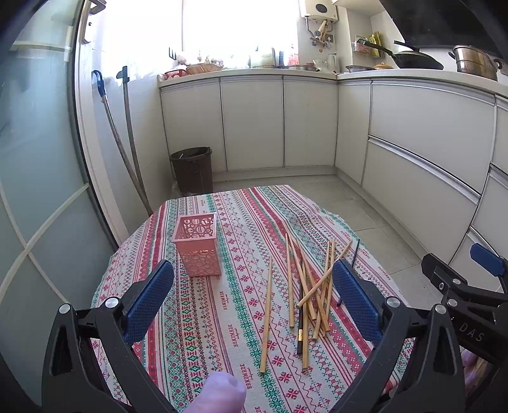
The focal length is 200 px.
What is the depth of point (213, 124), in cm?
118.0
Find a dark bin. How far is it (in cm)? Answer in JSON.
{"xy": [193, 162], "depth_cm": 101.7}
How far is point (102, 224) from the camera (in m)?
0.413
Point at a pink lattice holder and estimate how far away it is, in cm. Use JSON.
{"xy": [196, 257], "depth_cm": 33.3}
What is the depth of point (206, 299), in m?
0.314
